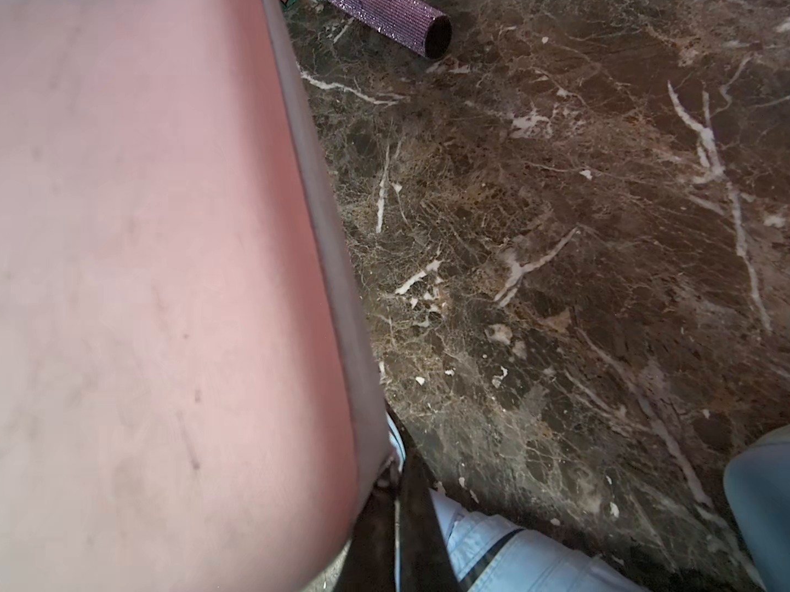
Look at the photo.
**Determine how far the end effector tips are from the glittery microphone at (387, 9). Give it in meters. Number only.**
0.387

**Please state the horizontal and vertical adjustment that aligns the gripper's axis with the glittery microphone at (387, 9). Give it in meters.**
left by 0.007, up by 0.142

